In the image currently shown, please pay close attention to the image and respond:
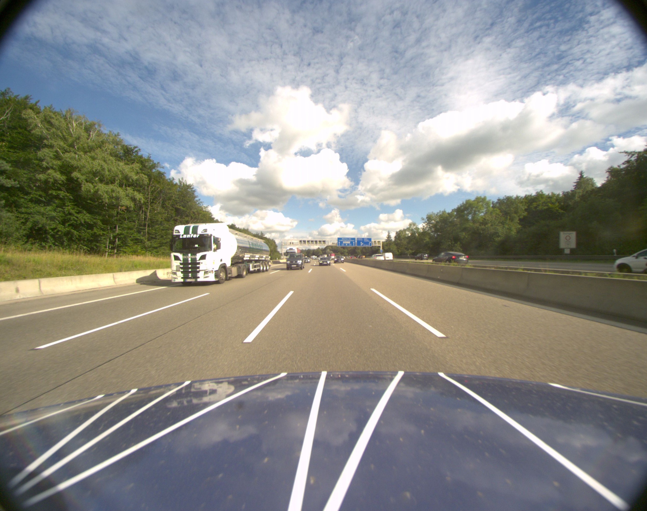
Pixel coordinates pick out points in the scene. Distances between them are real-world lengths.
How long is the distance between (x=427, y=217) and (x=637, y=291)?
71.4 meters

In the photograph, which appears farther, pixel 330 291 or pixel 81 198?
pixel 81 198

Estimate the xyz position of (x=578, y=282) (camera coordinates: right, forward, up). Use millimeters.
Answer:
(6602, 5899, -627)

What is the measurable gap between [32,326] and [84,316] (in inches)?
40.6

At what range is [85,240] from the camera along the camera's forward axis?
28.3m

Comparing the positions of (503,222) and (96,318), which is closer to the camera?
(96,318)

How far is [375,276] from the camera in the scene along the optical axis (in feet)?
56.2

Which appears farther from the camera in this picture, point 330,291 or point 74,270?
point 74,270

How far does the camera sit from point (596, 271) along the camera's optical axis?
15.4 metres

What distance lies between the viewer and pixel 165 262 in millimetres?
25501

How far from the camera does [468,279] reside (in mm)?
10341

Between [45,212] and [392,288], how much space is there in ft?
109

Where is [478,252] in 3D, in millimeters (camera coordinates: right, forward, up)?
(31481, 46435, 1067)

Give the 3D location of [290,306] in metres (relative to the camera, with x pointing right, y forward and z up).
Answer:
(-1.14, 7.67, -1.62)

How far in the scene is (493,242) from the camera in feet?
148

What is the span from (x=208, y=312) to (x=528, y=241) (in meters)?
47.7

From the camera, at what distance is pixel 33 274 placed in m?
13.0

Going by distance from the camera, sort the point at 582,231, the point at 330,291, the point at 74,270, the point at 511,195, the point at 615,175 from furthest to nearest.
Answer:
the point at 511,195, the point at 615,175, the point at 582,231, the point at 74,270, the point at 330,291

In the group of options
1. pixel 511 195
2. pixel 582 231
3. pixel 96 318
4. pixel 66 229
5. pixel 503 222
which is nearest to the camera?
pixel 96 318

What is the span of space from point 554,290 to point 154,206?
55556 mm

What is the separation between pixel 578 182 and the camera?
55.7m

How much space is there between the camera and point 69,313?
24.6ft

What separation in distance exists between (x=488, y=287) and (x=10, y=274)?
77.3ft
